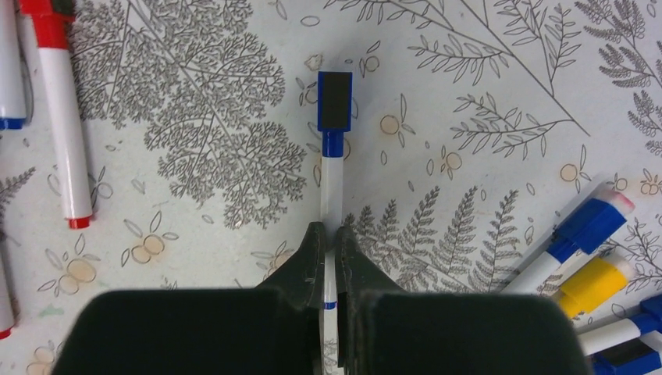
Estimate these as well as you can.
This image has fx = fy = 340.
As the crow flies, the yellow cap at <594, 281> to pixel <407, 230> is 9.3 cm.
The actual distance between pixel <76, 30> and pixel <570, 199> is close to 22.7 cm.
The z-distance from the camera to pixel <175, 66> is 13.7 cm.
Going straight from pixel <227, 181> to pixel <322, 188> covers 4.3 cm.
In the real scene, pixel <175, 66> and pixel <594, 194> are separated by 19.8 cm, point to point.
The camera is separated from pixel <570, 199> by 15.9 cm.
